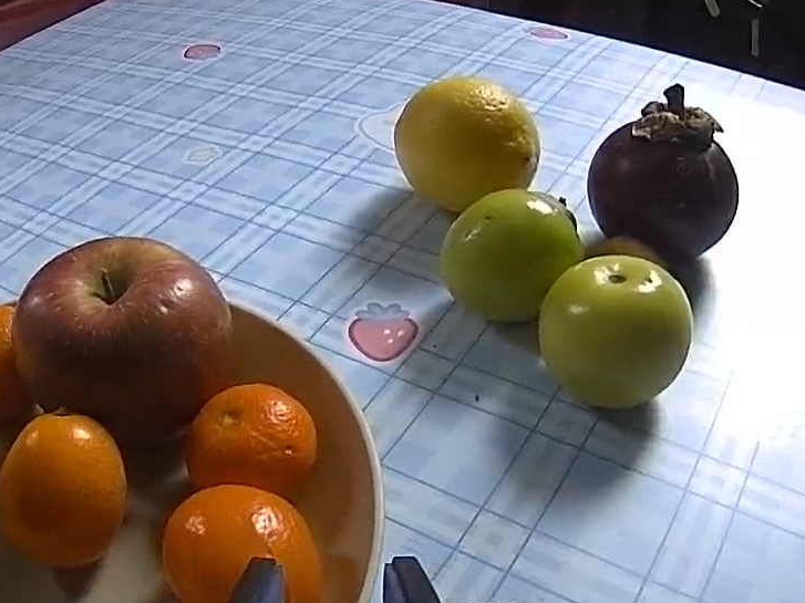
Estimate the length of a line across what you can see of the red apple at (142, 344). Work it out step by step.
Real span ≈ 6.3 cm
Edges: (26, 287), (224, 385)
Span in the image = √((224 − 26)² + (385 − 287)²) = 221 px
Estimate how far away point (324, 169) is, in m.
0.372
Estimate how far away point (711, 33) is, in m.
0.936
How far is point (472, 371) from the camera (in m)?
0.270
